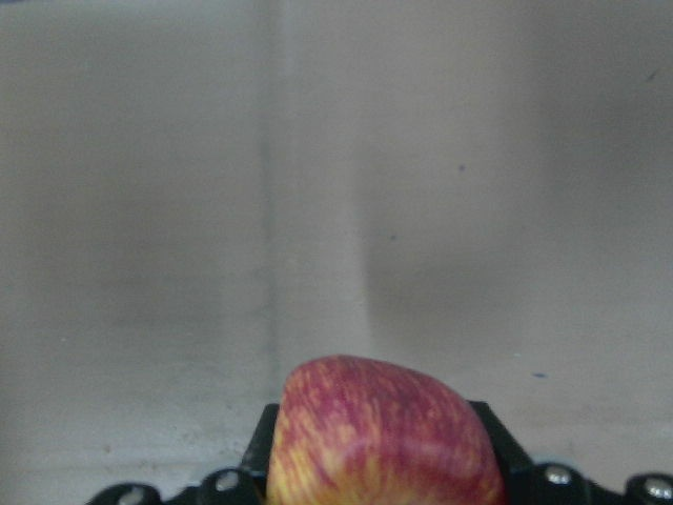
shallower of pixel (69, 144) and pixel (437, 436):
pixel (437, 436)
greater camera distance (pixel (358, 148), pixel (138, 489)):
pixel (358, 148)
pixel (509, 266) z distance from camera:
0.232 metres
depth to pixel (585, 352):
0.234 metres
